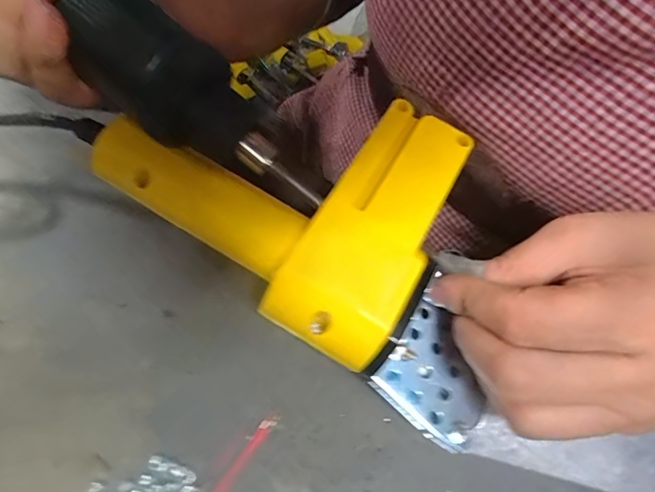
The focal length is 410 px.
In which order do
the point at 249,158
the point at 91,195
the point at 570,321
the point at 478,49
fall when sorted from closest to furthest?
1. the point at 570,321
2. the point at 249,158
3. the point at 478,49
4. the point at 91,195

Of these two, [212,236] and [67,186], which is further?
[67,186]

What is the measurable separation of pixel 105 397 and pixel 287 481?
0.292 ft

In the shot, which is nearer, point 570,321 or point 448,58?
point 570,321

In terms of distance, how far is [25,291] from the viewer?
20.5 centimetres

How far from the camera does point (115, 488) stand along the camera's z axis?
0.557 ft

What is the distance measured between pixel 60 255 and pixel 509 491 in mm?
241

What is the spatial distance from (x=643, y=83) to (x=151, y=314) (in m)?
0.234

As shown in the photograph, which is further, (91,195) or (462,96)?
(91,195)

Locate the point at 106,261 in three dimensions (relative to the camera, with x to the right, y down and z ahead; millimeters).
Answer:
(-114, 8, 213)

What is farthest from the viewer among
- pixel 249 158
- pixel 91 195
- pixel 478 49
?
pixel 91 195

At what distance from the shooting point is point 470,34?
192 mm

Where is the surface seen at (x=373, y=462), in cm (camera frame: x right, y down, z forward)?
(2.0, 9.3, 17.7)

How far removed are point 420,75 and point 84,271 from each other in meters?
0.203

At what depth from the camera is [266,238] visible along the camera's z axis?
17.2 centimetres

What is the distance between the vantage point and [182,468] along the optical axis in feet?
0.566

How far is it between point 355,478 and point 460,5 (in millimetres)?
214

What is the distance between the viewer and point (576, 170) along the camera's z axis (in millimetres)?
192

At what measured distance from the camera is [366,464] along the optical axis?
17.7cm

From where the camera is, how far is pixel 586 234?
156 mm

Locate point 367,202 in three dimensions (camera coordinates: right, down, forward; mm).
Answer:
(17, -18, 170)

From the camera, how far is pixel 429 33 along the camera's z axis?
20.6 centimetres

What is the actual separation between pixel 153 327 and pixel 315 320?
0.088 metres
